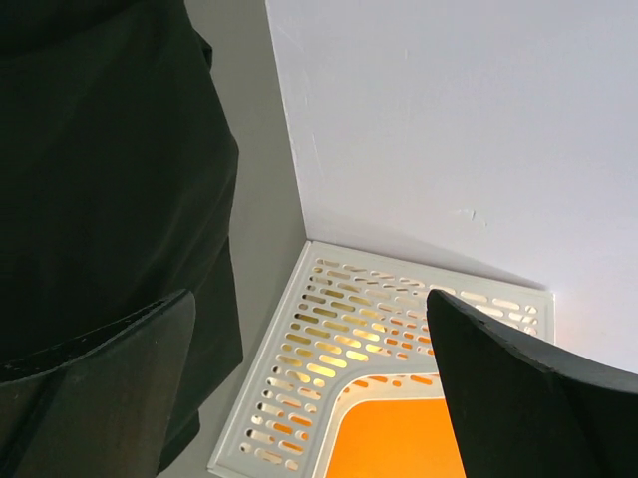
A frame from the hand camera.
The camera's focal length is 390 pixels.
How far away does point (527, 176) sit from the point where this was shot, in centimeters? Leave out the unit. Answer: 30.4
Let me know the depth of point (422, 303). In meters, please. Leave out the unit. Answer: 0.415
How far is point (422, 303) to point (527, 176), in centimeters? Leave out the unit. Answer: 17.0
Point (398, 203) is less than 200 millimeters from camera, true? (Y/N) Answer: N
